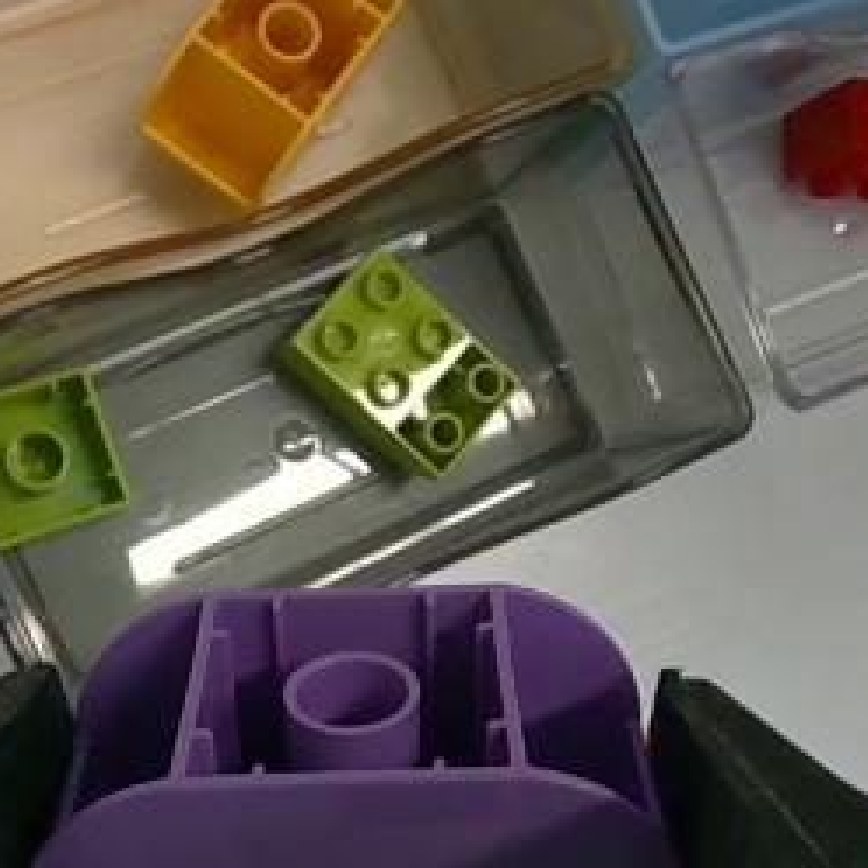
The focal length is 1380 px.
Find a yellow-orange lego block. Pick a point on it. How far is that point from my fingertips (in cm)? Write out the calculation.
Where the fingertips would meet: at (360, 704), depth ≈ 14.9 cm
Yellow-orange lego block: at (250, 85), depth ≈ 28.7 cm
Ahead = object depth - fingertip depth = 28.7 - 14.9 = 13.8 cm
Right of the fingertips ≈ -2.9 cm
Down from the fingertips ≈ -11.2 cm
Straight-line distance = sqrt(ahead^2 + right^2 + down^2) = sqrt(13.8^2 + (-2.9)^2 + (-11.2)^2) = 18.0 cm
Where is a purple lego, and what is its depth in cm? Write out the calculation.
Position in the image: (358, 838)
Edges: (58, 836), (664, 823)
Apparent size = sqrt((664 - 58)^2 + (836 - 823)^2) = 606 px
Actual size ≈ 5.2 cm
Distance = focal length * actual size / apparent size = 1380 * 5.2 / 606 = 11.8 cm
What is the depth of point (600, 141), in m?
0.299
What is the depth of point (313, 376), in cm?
31.9
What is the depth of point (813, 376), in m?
0.373
